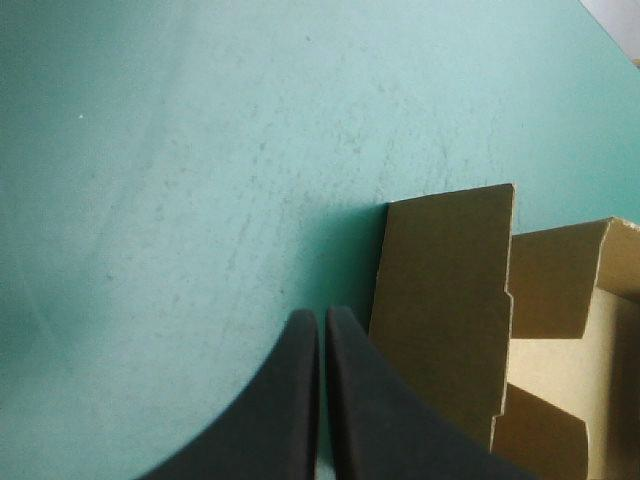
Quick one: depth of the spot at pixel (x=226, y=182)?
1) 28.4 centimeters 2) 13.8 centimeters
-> 1
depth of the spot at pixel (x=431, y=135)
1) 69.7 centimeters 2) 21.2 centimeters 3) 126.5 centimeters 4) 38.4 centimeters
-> 4
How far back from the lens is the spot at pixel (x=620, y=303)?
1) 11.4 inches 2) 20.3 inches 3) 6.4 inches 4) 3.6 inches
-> 2
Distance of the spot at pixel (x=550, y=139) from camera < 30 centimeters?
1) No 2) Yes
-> 1
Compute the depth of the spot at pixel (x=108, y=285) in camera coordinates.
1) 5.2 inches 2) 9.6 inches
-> 2
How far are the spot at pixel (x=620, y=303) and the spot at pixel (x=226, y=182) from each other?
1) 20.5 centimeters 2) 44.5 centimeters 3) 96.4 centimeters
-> 2
